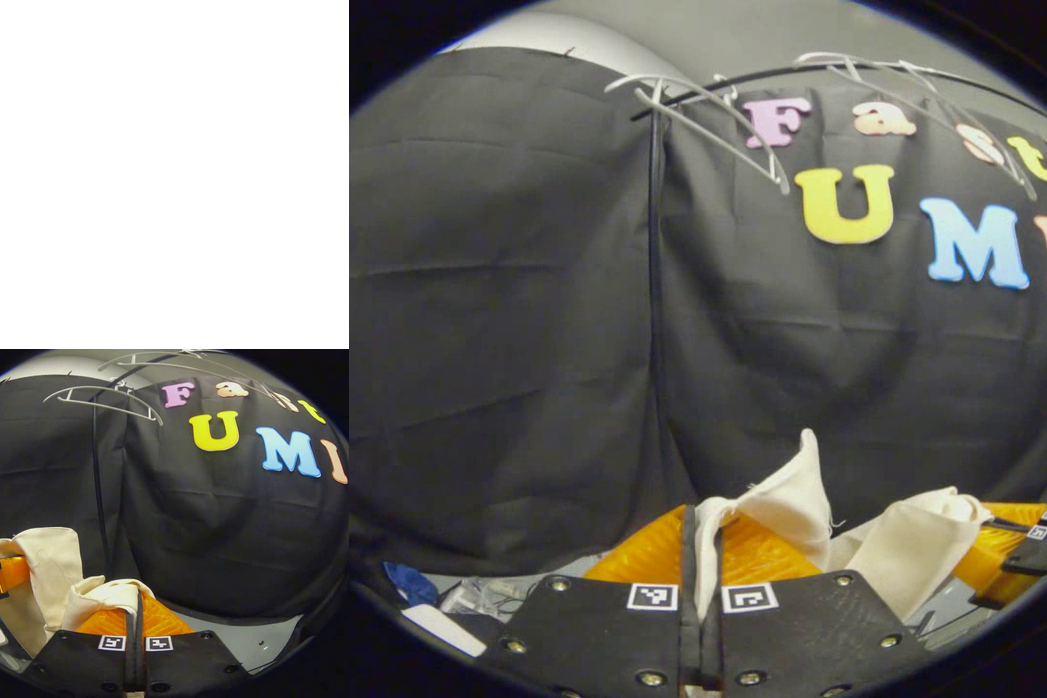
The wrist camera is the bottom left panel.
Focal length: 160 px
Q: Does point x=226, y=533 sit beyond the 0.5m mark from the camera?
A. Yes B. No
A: A. Yes
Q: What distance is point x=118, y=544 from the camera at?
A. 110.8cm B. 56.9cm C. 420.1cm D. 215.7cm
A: A. 110.8cm
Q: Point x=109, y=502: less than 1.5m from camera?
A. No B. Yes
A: B. Yes
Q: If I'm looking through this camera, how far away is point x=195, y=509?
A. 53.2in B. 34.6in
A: B. 34.6in
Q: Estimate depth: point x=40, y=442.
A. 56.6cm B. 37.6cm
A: A. 56.6cm
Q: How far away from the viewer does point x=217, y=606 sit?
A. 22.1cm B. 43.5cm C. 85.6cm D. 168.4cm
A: C. 85.6cm
